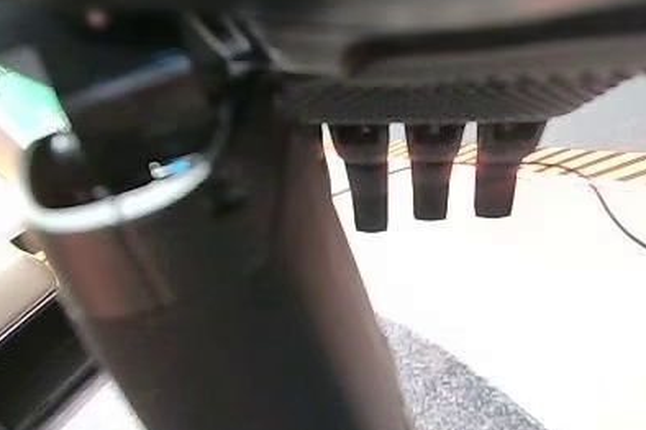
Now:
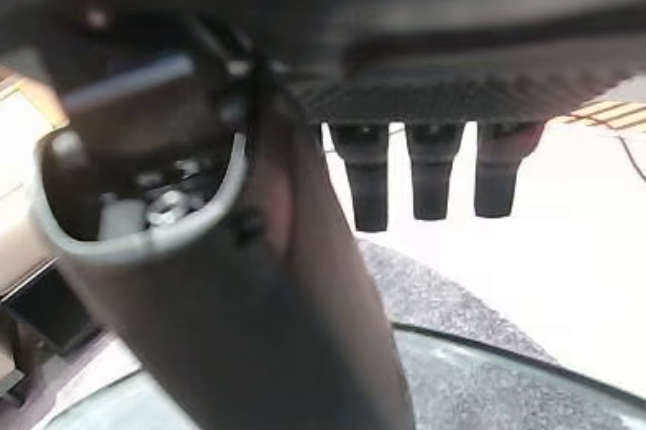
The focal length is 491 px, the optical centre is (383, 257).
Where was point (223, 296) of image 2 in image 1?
on the gripper
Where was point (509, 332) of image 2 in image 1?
[499, 402]
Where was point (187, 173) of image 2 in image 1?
moved
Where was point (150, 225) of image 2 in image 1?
moved
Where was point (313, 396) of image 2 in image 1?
on the gripper
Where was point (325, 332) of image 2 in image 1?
on the gripper
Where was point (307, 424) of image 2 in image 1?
on the gripper
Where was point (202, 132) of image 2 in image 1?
on the gripper
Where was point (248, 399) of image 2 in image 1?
on the gripper
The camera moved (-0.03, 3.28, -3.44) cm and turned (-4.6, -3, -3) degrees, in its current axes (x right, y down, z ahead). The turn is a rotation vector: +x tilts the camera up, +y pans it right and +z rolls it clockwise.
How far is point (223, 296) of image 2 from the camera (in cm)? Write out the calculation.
In image 1: it moves with the camera, so can't triangulate
Depth ≈ 6.2 cm
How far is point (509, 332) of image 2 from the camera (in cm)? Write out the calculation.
In image 1: (499, 402)
Lens distortion: small
Without the rotation = (499, 402) rotated by (4.6, 3, 3) degrees = (517, 368)
Shift in y = 368 − 332 = 36 px
Pixels from centre = 368 − 257 = 111 px
Depth = (focal length × move down − pixels from centre × move ahead) / shift = (491 × 3.28 − 111 × (-3.44)) / 36 = (1610.48 − (-381.84)) / 36 = 1992.32 / 36 = 55.3 cm
